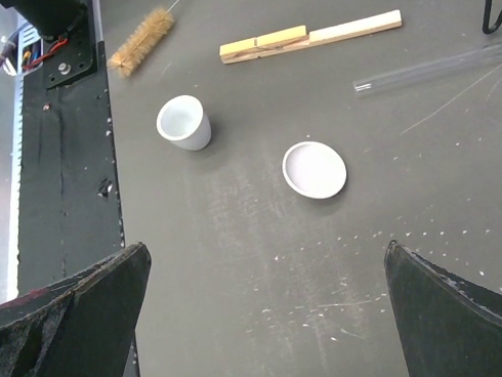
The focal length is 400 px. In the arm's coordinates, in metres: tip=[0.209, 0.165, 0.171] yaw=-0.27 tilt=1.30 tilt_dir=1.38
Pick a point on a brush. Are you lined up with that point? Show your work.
Brush: at (157, 25)
Spot straight below the gripper: (328, 316)
Error right in the image ~ -0.172 m
Error up in the image ~ 0.321 m
Image right, in the arm's axes = (cos(yaw), sin(yaw)) = (cos(-0.27), sin(-0.27)) = (0.964, -0.267)
Image up, in the arm's axes = (-sin(yaw), cos(yaw)) = (0.267, 0.964)
Move = error right * image right + error up * image up = -0.172 * (0.964, -0.267) + 0.321 * (0.267, 0.964) = (-0.080, 0.355) m
New position = tip + move = (0.209, 0.165) + (-0.080, 0.355) = (0.129, 0.520) m
Length of the move = sqrt((-0.080)**2 + 0.355**2) = 0.364 m
Lined up (within 0.02 m)? 0.364 >= 0.02, so no
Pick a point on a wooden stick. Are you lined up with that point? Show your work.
Wooden stick: at (243, 50)
Spot straight below the gripper: (328, 316)
Error right in the image ~ -0.067 m
Error up in the image ~ 0.254 m
Image right, in the arm's axes = (cos(yaw), sin(yaw)) = (cos(-0.27), sin(-0.27)) = (0.964, -0.267)
Image up, in the arm's axes = (-sin(yaw), cos(yaw)) = (0.267, 0.964)
Move = error right * image right + error up * image up = -0.067 * (0.964, -0.267) + 0.254 * (0.267, 0.964) = (0.003, 0.263) m
New position = tip + move = (0.209, 0.165) + (0.003, 0.263) = (0.212, 0.428) m
Length of the move = sqrt(0.003**2 + 0.263**2) = 0.263 m
Lined up (within 0.02 m)? 0.263 >= 0.02, so no
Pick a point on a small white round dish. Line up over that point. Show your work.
Small white round dish: at (314, 168)
Spot straight below the gripper: (328, 316)
Error right in the image ~ -0.003 m
Error up in the image ~ 0.117 m
Image right, in the arm's axes = (cos(yaw), sin(yaw)) = (cos(-0.27), sin(-0.27)) = (0.964, -0.267)
Image up, in the arm's axes = (-sin(yaw), cos(yaw)) = (0.267, 0.964)
Move = error right * image right + error up * image up = -0.003 * (0.964, -0.267) + 0.117 * (0.267, 0.964) = (0.028, 0.114) m
New position = tip + move = (0.209, 0.165) + (0.028, 0.114) = (0.237, 0.279) m
Length of the move = sqrt(0.028**2 + 0.114**2) = 0.117 m
Already lined up (within 0.02 m)? 0.117 >= 0.02, so no
